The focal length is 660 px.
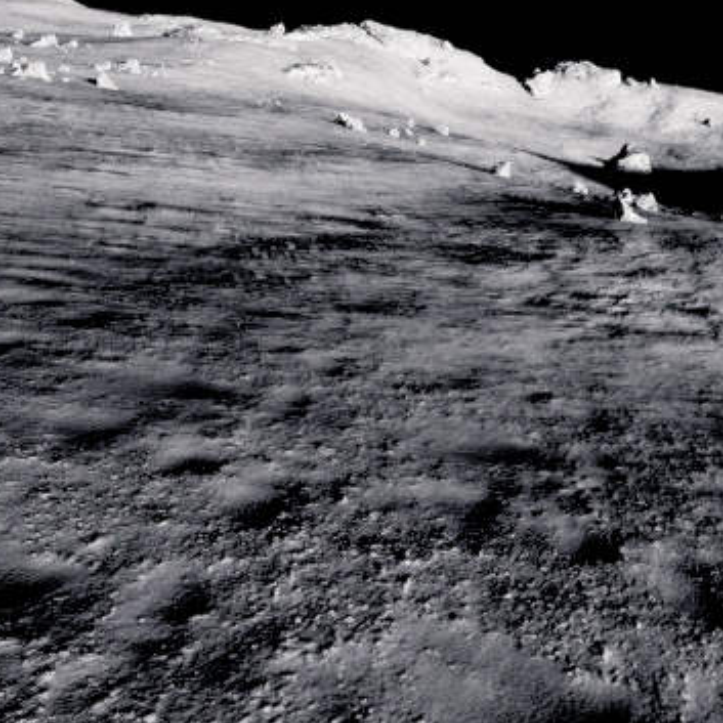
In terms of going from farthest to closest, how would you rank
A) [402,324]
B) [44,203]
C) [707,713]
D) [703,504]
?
[44,203] → [402,324] → [703,504] → [707,713]

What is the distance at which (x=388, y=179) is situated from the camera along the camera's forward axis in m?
37.1

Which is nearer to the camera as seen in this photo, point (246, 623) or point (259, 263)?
point (246, 623)

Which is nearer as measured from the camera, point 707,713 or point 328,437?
point 707,713

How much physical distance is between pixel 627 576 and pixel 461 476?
2.03 m

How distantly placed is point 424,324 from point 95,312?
6332mm

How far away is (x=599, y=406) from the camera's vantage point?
10.8 metres

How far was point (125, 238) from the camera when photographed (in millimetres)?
16224

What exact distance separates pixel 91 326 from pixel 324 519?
5.91 metres

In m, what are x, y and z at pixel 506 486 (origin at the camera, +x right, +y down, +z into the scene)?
(1.68, 1.37, 7.72)

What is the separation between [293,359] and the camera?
10504 millimetres

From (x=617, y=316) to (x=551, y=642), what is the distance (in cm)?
1406

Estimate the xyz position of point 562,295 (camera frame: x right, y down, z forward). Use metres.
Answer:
(5.88, -1.99, 18.83)

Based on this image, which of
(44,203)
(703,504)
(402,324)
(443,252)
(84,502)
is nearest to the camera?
(84,502)

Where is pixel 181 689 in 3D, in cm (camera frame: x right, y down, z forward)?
(-111, 200, 446)

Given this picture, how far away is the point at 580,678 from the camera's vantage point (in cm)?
509

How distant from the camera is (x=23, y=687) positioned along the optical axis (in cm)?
429

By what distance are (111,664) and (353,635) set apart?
5.39 feet

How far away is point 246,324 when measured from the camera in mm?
11774

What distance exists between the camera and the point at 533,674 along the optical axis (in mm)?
5056

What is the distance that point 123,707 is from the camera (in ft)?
14.0

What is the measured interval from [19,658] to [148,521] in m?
1.63

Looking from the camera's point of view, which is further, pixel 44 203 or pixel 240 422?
pixel 44 203
